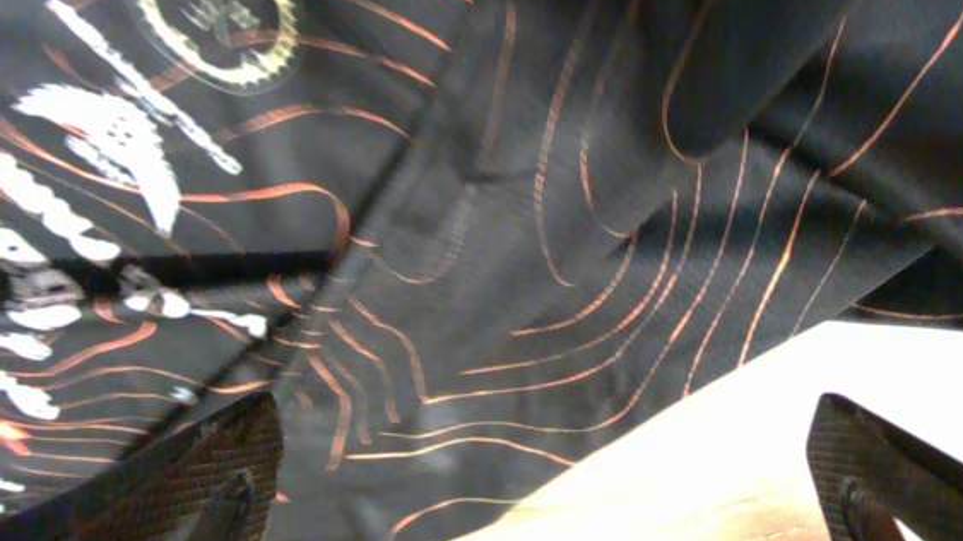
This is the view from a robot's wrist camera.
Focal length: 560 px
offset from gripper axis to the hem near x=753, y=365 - Right by 2 inches, then down by 1 inch.
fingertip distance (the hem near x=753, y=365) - 3 inches.
